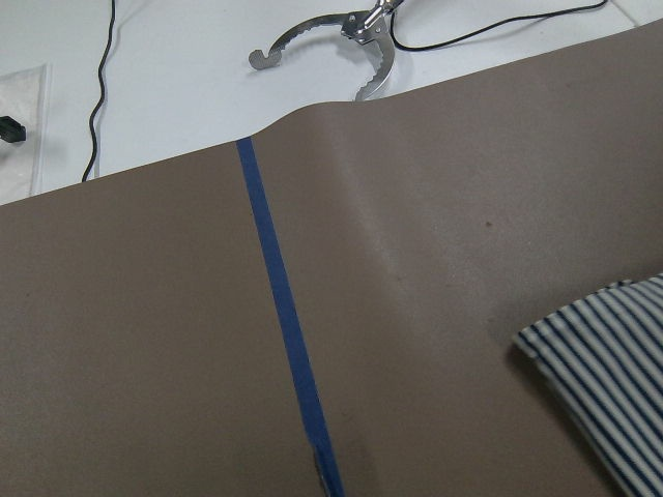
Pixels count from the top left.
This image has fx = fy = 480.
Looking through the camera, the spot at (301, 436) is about 23 centimeters away.
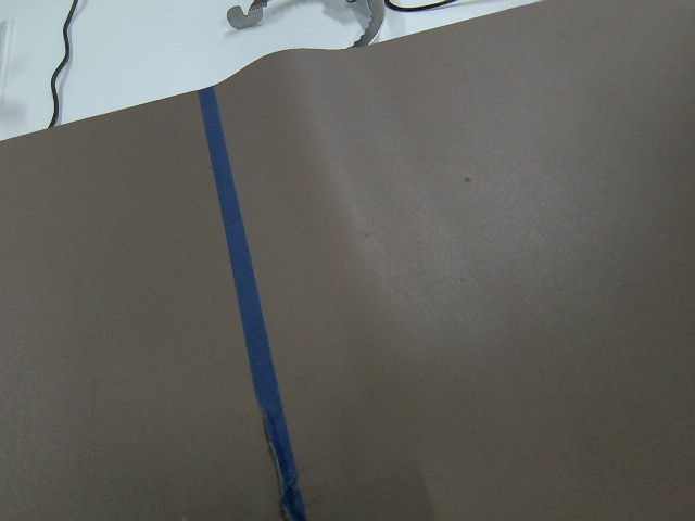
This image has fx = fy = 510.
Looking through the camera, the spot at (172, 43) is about 50 centimeters away.
